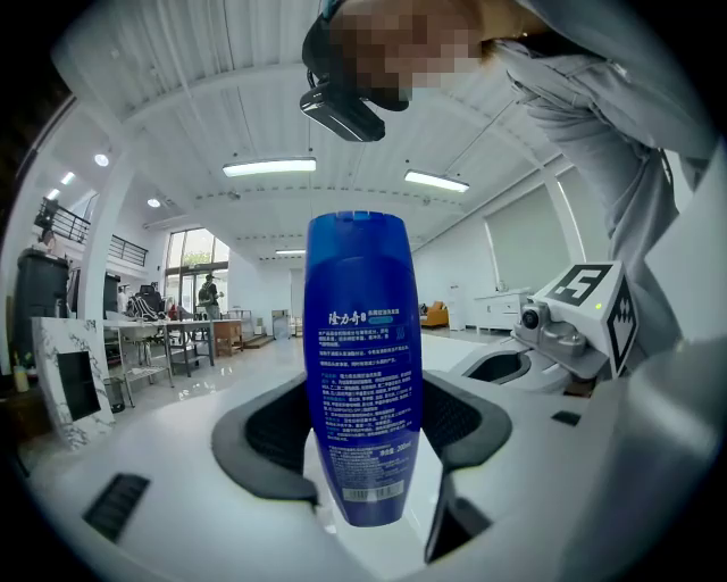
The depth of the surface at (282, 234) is four hundred eleven centimetres.
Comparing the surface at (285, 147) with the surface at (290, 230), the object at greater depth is the surface at (290, 230).
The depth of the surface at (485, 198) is three hundred one centimetres.
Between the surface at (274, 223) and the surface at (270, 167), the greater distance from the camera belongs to the surface at (274, 223).
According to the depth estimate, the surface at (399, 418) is seven centimetres from the camera.
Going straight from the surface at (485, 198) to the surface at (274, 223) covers four hundred sixty-nine centimetres.
